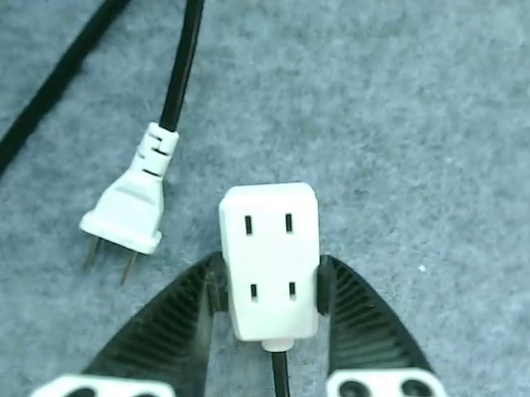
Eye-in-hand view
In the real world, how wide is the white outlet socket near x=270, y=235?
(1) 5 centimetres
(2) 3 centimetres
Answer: (2) 3 centimetres
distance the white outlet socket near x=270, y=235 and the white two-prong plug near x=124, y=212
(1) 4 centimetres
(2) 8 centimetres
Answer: (1) 4 centimetres
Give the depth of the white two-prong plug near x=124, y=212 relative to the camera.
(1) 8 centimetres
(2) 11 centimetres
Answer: (2) 11 centimetres
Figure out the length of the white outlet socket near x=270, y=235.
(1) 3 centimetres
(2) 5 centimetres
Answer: (2) 5 centimetres
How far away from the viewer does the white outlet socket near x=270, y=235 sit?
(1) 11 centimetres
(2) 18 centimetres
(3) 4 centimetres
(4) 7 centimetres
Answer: (1) 11 centimetres
